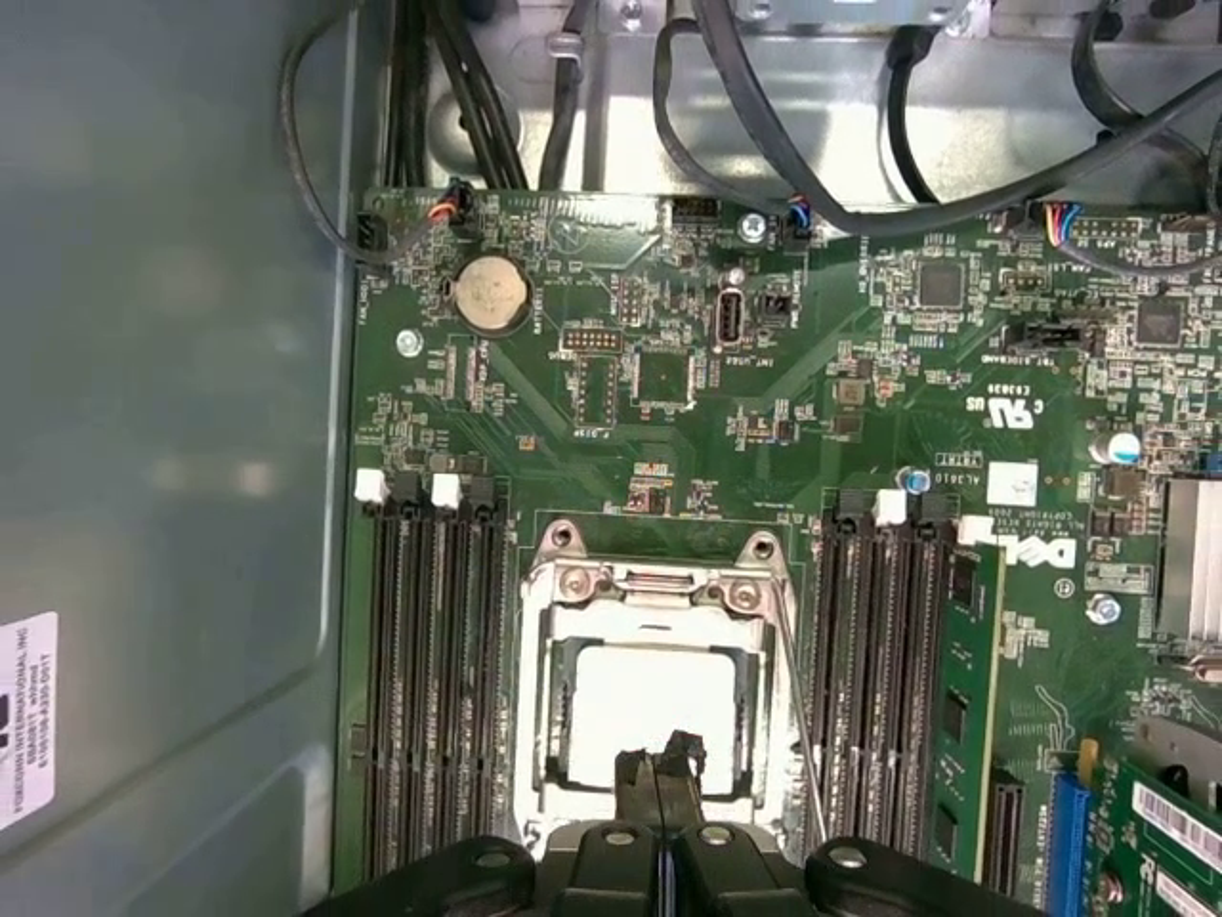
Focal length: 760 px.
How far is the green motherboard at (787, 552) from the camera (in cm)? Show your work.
Actual span ≈ 22.7 cm
Endpoints: (347, 538), (1162, 564)
Span in the image = √((1162 − 347)² + (564 − 538)²) = 815 px
Distance = focal length × actual span / span in the image = 760 × 22.7 / 815 = 21.2 cm
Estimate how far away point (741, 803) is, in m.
0.206
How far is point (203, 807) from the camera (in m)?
0.160
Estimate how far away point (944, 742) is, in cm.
19.8
